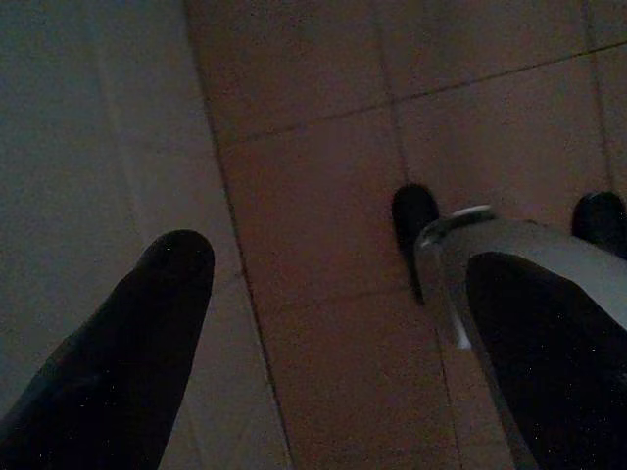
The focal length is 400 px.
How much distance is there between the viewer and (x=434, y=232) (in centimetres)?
43.7

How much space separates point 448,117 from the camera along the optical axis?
588 mm

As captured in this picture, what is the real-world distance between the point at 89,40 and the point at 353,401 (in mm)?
627

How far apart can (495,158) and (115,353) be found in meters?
0.611

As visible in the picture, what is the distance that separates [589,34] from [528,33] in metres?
0.080

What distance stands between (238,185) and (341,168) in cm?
16.9

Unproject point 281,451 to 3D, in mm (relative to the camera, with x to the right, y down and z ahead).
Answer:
(-62, 382, 689)

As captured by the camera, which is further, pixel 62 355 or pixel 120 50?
pixel 120 50

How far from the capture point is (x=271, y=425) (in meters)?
0.668

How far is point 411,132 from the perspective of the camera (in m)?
0.599

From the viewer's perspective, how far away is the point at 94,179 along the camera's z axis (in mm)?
339

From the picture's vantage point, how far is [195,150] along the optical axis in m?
0.578

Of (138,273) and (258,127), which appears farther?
(258,127)

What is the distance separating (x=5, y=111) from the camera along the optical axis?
272 mm

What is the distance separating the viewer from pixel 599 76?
0.549m

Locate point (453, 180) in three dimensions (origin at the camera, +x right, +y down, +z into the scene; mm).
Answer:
(203, -78, 596)

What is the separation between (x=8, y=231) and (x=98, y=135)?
0.444 feet

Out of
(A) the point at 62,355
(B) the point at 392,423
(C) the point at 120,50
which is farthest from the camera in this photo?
(B) the point at 392,423

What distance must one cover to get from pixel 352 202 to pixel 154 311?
1.848ft

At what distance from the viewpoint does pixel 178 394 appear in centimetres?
8.3

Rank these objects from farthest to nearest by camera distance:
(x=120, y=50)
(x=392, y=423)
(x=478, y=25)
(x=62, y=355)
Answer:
1. (x=392, y=423)
2. (x=478, y=25)
3. (x=120, y=50)
4. (x=62, y=355)

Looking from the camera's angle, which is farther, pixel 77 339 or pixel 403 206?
pixel 403 206

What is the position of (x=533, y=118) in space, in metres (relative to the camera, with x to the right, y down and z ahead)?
(0.307, -0.162, 0.564)
